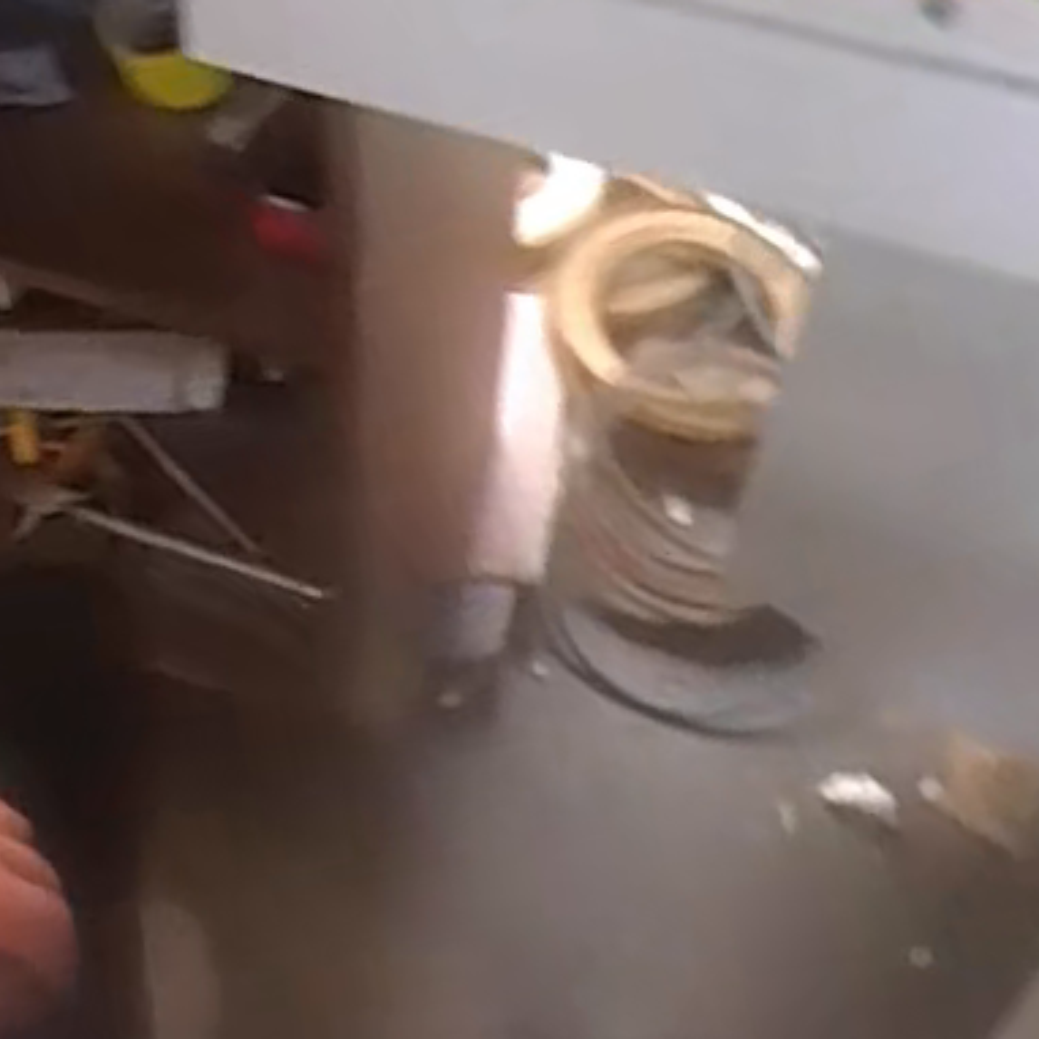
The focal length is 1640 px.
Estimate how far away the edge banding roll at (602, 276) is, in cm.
155.7
